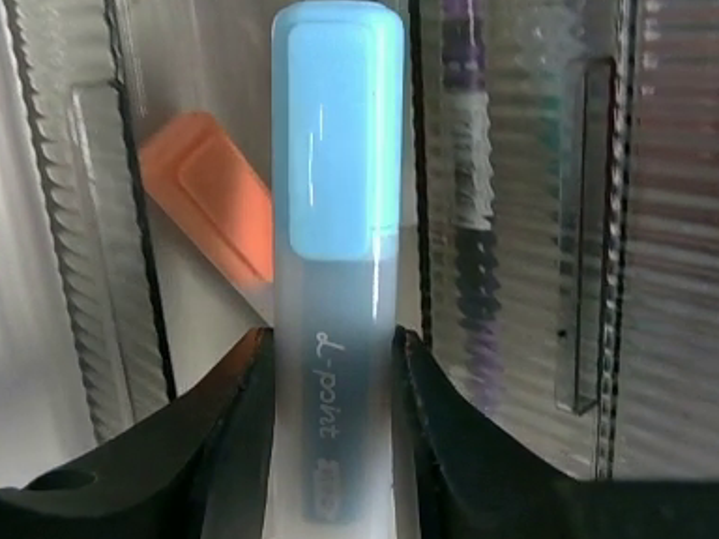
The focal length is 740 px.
> please estimate depth for the surface at (261, 298)
0.20 meters
> Find the distance between the surface at (547, 154) and the camera.
0.14 meters
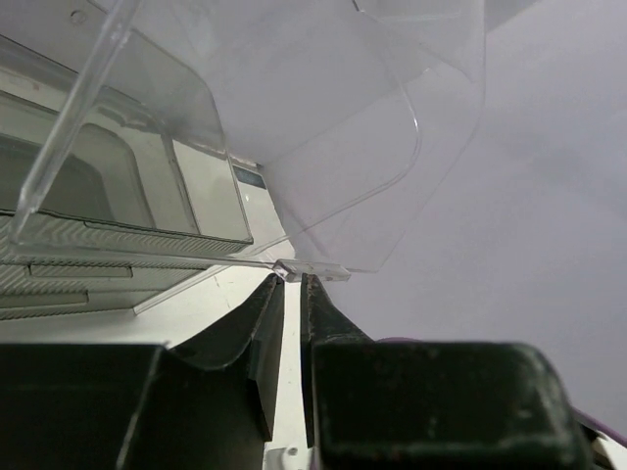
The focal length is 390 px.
> please estimate depth for the surface at (109, 317)
0.36 meters
> Find the distance between the surface at (246, 400) and the camera.
0.08 meters
